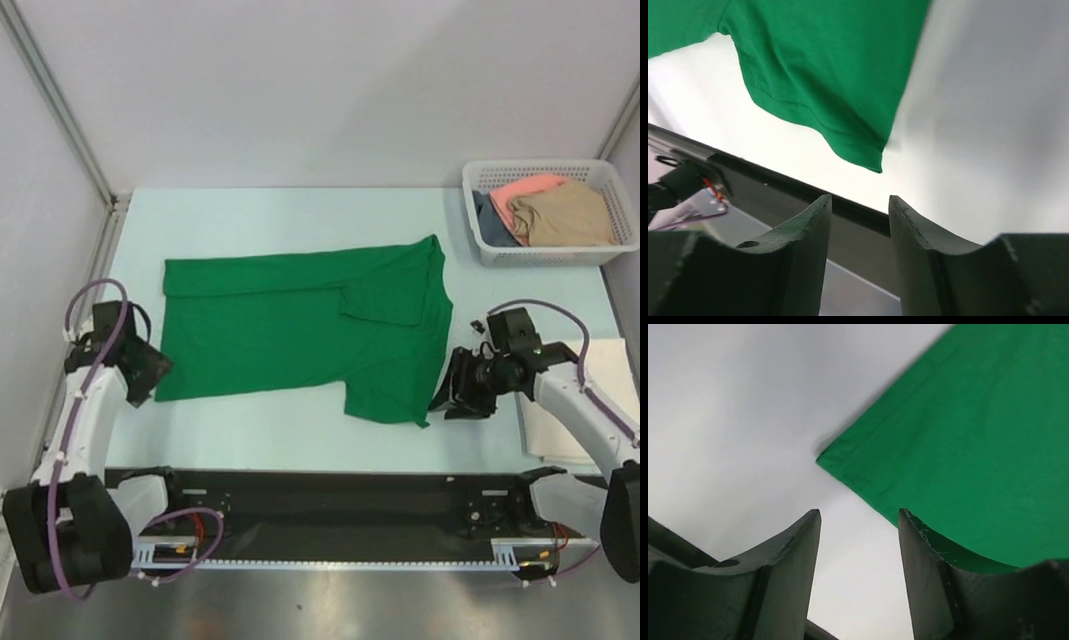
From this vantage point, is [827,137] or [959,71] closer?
[959,71]

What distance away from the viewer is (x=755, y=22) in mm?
196

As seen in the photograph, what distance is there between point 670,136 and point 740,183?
9.52 inches

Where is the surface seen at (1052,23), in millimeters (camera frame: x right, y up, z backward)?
(82, 59, -108)

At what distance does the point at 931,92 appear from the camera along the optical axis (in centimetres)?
15.8

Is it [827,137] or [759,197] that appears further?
[759,197]

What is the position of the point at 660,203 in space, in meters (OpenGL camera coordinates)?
(-0.362, -0.078, -0.439)

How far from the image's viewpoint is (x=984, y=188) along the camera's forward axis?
0.602 feet

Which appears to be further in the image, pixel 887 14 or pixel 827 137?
pixel 827 137

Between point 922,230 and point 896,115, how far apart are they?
107mm

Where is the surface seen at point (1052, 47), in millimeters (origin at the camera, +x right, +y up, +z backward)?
(86, 51, -114)

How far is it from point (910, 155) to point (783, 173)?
206mm

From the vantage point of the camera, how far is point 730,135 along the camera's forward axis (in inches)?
14.73

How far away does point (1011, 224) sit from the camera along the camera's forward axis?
0.189 m

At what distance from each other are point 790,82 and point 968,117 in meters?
0.145

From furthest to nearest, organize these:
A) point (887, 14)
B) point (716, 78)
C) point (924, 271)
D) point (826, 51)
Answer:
point (716, 78) > point (826, 51) > point (887, 14) > point (924, 271)

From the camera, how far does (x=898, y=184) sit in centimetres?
22.8

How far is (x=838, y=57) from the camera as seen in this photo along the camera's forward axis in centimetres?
17.6

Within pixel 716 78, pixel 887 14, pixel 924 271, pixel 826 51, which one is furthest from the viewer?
pixel 716 78

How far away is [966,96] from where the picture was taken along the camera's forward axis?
14.9cm

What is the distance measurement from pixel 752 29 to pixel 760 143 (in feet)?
0.548

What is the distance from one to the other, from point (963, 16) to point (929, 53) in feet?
0.083

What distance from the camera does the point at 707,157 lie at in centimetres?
44.5
